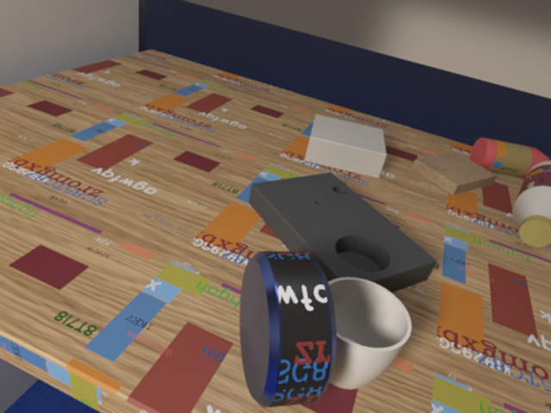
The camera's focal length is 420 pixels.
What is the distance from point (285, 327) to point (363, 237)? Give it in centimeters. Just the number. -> 18.5
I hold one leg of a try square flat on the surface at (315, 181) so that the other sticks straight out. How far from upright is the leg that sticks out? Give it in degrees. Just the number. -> 0
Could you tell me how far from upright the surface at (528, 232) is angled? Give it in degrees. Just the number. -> 0
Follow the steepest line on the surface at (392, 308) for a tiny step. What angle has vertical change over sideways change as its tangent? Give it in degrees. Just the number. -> 88
